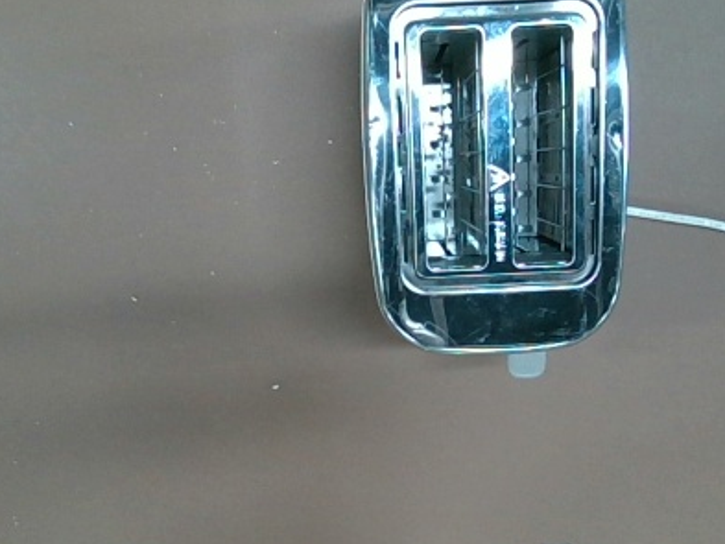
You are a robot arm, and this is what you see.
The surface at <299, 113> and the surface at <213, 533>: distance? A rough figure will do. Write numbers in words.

Three hundred ninety-two millimetres.

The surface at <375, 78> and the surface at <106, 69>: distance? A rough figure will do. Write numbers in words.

Two hundred ninety millimetres.

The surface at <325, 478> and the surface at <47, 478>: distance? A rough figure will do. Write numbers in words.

Two hundred fifty-nine millimetres.

